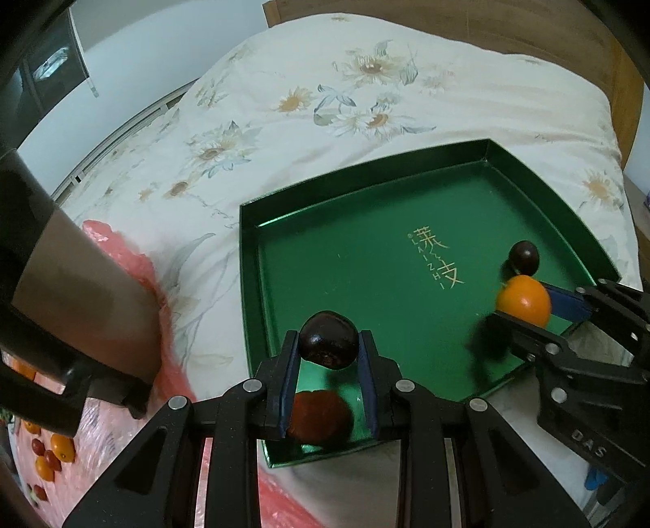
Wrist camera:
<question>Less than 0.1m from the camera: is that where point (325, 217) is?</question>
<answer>No.</answer>
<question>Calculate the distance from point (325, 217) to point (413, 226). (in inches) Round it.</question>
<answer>3in.</answer>
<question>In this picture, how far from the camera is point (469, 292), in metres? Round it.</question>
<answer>0.16m.</answer>
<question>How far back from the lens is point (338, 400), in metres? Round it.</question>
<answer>0.13m.</answer>
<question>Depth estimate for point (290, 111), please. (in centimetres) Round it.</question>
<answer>40cm.</answer>
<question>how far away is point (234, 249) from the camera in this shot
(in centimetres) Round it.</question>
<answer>23cm.</answer>
